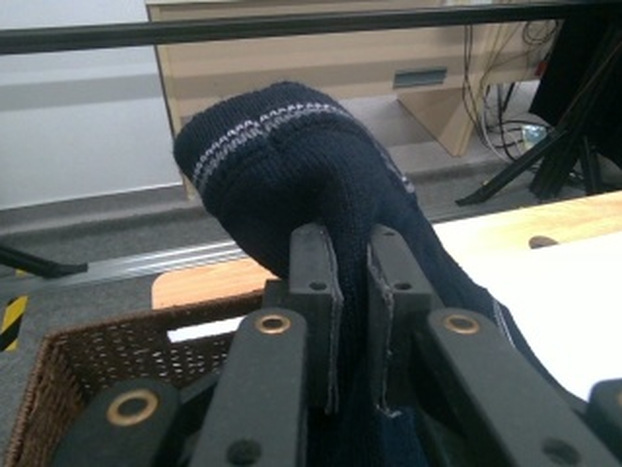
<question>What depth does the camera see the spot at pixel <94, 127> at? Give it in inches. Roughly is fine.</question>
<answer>around 50 inches</answer>
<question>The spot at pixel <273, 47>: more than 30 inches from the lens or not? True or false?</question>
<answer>true</answer>
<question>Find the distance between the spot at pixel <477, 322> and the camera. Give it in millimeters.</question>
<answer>around 68 millimeters</answer>
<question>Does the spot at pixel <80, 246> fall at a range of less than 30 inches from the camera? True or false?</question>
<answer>false</answer>
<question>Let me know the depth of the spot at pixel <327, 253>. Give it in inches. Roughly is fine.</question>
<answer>around 3 inches</answer>
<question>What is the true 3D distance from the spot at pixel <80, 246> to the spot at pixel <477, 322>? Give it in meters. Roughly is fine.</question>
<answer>around 1.51 meters</answer>
